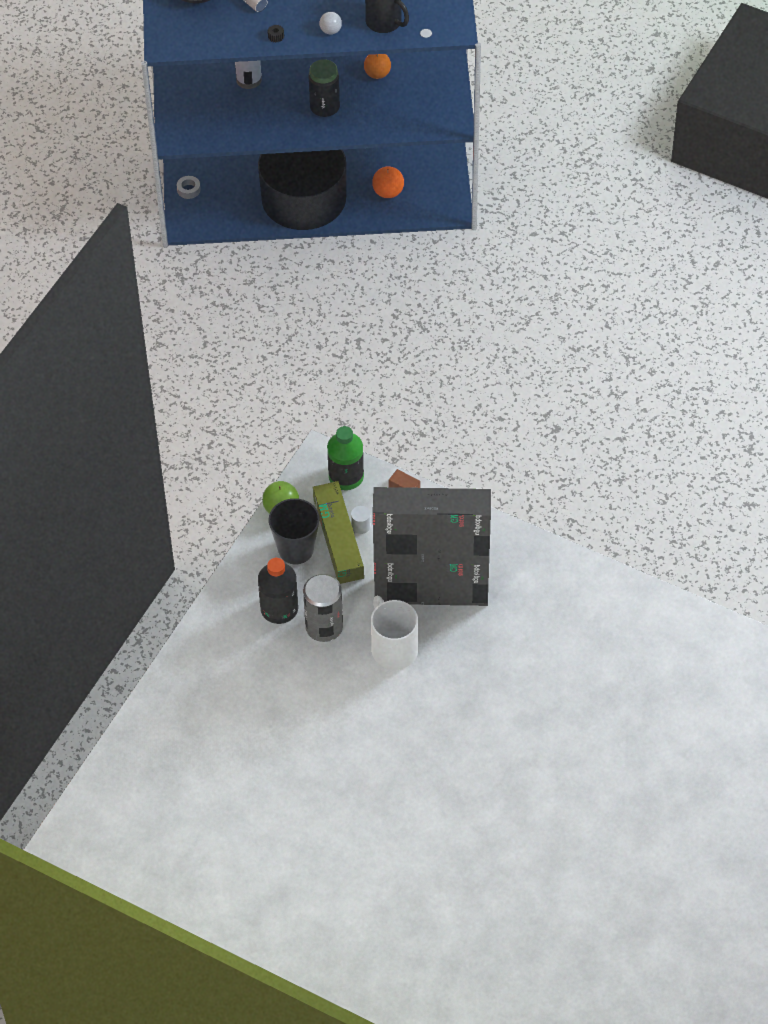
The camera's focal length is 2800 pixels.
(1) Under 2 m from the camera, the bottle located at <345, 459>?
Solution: no
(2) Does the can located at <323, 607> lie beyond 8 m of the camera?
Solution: no
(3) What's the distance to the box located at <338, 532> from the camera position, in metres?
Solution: 4.96 m from the camera.
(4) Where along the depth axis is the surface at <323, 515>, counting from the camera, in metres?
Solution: About 4.98 m from the camera.
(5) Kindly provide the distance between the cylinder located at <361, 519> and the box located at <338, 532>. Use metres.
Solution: About 0.05 m.
